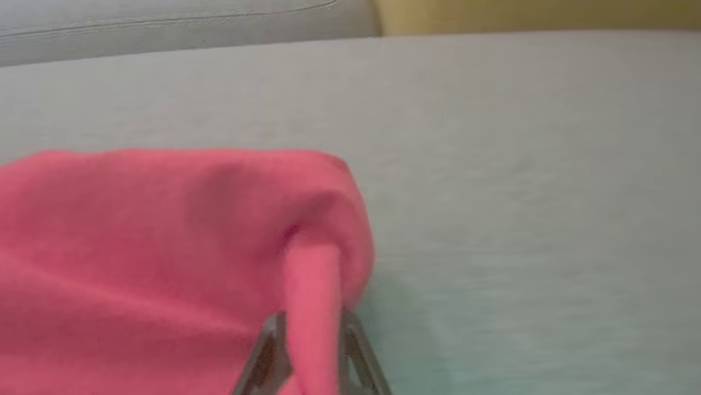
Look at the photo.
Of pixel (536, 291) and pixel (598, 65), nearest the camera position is pixel (536, 291).
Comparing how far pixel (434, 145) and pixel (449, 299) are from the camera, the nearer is pixel (449, 299).
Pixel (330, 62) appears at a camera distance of 26 centimeters.
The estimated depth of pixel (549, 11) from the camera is 43 centimeters.
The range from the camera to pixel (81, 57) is 44 centimeters.
